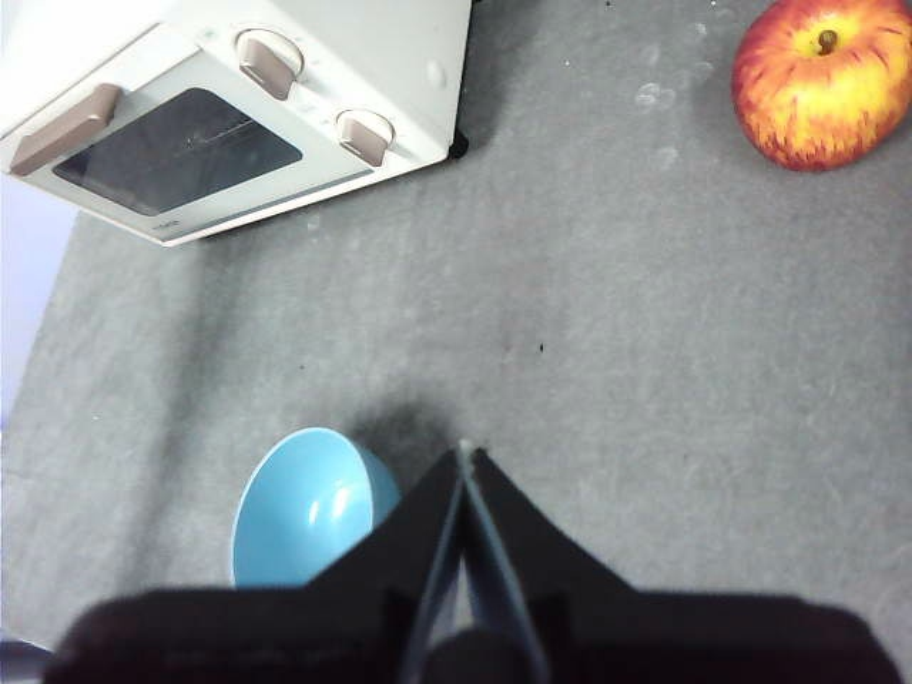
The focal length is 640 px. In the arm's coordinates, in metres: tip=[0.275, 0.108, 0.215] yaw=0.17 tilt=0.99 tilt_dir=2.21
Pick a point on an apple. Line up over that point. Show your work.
Apple: at (822, 83)
Going straight down, the gripper lands at: (724, 576)
Error right in the image ≈ 0.089 m
Error up in the image ≈ 0.186 m
Image right, in the arm's axes = (cos(yaw), sin(yaw)) = (cos(0.17), sin(0.17)) = (0.986, 0.169)
Image up, in the arm's axes = (-sin(yaw), cos(yaw)) = (-0.169, 0.986)
Move = error right × image right + error up × image up = 0.089 × (0.986, 0.169) + 0.186 × (-0.169, 0.986) = (0.056, 0.198) m
New position = tip + move = (0.275, 0.108) + (0.056, 0.198) = (0.331, 0.306) m
Length of the move = √(0.056² + 0.198²) = 0.206 m
Lined up before moving (within 0.02 m)? 0.206 ≥ 0.02, so no
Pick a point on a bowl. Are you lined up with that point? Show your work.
Bowl: at (312, 509)
Going straight down, the gripper lands at: (724, 576)
Error right in the image ≈ -0.258 m
Error up in the image ≈ 0.056 m
Image right, in the arm's axes = (cos(yaw), sin(yaw)) = (cos(0.17), sin(0.17)) = (0.986, 0.169)
Image up, in the arm's axes = (-sin(yaw), cos(yaw)) = (-0.169, 0.986)
Move = error right × image right + error up × image up = -0.258 × (0.986, 0.169) + 0.056 × (-0.169, 0.986) = (-0.264, 0.012) m
New position = tip + move = (0.275, 0.108) + (-0.264, 0.012) = (0.011, 0.120) m
Length of the move = √((-0.264)² + 0.012²) = 0.264 m
Lined up (within 0.02 m)? 0.264 ≥ 0.02, so no
